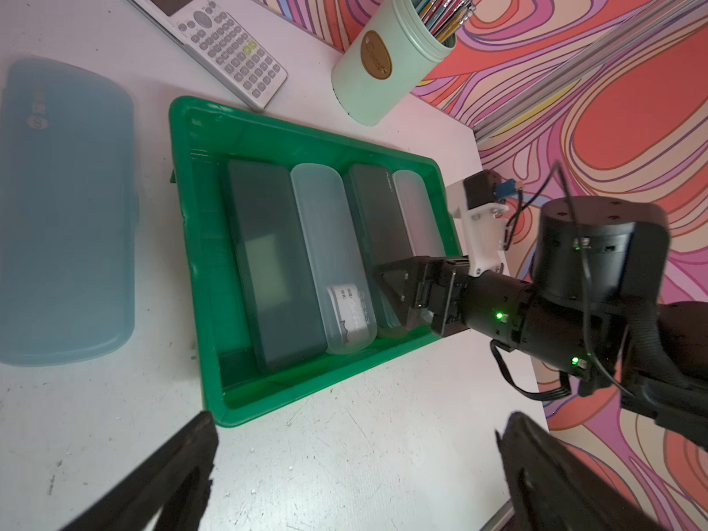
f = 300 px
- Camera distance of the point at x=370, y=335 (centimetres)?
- Around 35.2cm.
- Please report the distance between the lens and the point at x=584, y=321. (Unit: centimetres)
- Estimated at 20.5cm.
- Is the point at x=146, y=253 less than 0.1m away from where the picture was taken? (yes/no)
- no
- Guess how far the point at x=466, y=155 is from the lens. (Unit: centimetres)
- I'd say 68.9cm.
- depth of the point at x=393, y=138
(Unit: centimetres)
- Looks like 52.3cm.
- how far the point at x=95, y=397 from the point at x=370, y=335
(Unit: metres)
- Around 0.246m.
